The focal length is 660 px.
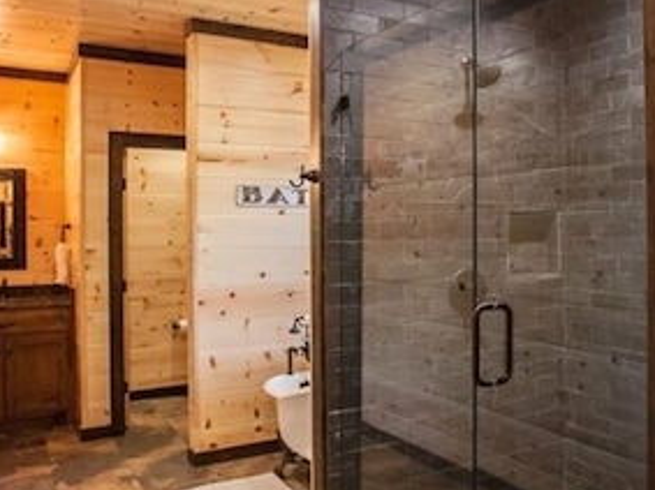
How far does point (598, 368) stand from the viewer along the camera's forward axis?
9.30 feet

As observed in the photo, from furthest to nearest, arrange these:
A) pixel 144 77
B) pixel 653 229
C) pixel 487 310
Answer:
pixel 144 77
pixel 487 310
pixel 653 229

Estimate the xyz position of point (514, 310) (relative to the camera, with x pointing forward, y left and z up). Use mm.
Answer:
(2947, -882, -306)

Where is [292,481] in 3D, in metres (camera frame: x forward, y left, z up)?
(4.03, 0.16, -1.39)

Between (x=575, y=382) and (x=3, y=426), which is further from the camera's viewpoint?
(x=3, y=426)

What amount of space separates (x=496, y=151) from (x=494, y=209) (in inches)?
10.7

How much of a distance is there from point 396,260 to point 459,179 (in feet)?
1.49

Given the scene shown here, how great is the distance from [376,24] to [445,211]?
2.77 ft

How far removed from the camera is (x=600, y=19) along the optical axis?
2.77 metres

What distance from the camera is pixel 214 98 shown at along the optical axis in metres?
4.36

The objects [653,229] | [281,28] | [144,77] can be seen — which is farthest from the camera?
[144,77]

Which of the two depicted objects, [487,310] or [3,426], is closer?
[487,310]

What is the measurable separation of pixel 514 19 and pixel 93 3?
8.32 feet

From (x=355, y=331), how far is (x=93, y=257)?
3003 millimetres

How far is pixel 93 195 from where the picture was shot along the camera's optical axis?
16.9ft

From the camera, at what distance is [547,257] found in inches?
118

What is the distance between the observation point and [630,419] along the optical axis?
264 centimetres

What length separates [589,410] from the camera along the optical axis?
9.43ft

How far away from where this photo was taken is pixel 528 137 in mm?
2992

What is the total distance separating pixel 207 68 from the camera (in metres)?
4.33

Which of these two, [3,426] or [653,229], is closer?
[653,229]

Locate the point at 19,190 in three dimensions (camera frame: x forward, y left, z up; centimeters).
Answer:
(590, 239, 45)

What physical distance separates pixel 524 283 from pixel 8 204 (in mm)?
4499
